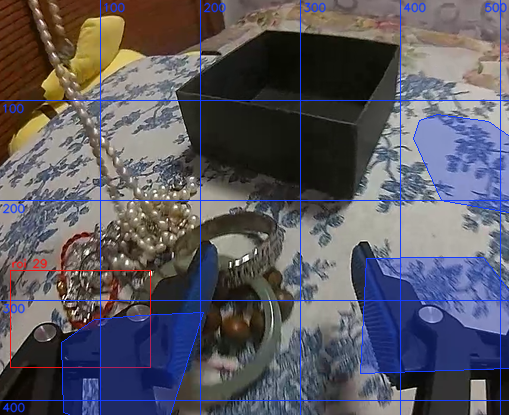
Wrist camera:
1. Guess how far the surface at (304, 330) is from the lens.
About 5.9 in
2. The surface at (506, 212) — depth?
About 6.5 in
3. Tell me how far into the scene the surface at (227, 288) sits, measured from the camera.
About 6.1 in
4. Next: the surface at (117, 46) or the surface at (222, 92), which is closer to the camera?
The surface at (222, 92)
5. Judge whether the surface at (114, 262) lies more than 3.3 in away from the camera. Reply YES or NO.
YES
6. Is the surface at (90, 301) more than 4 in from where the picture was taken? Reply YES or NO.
YES
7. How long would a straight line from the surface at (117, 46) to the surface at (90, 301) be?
About 25.0 in
